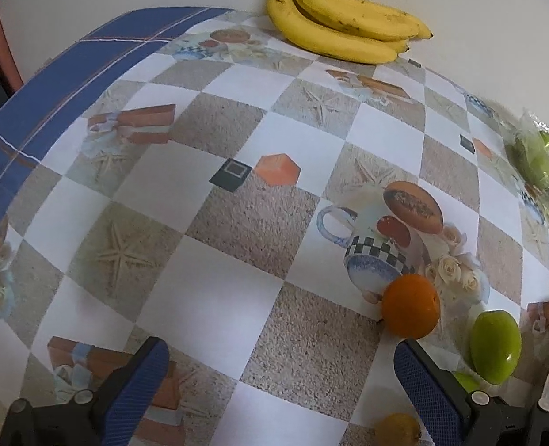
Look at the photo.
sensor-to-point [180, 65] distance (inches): 10
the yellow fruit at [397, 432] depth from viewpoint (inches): 4
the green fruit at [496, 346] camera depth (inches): 4
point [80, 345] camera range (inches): 5
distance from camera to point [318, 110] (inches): 9
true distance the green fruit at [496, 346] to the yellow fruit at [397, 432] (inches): 3
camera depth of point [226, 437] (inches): 4
